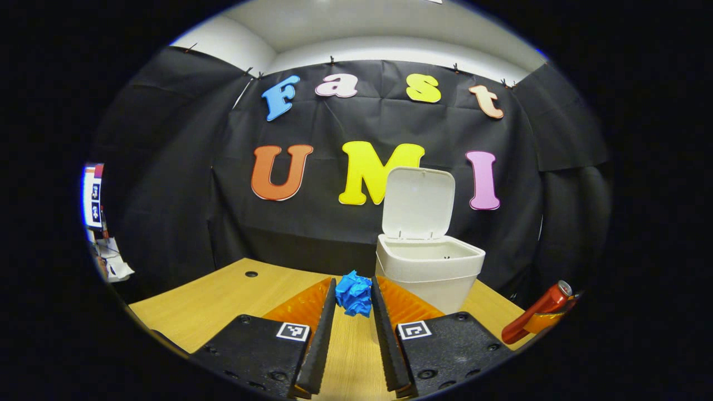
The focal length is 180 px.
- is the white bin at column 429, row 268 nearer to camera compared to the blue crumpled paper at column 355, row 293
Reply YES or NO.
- NO
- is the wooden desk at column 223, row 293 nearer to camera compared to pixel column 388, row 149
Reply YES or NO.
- YES
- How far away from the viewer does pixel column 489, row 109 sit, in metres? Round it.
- approximately 0.59 m
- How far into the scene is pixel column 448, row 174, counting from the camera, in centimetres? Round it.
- approximately 41 cm
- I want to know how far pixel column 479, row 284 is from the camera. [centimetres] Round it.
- approximately 55 cm
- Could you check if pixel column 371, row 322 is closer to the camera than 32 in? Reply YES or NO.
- YES
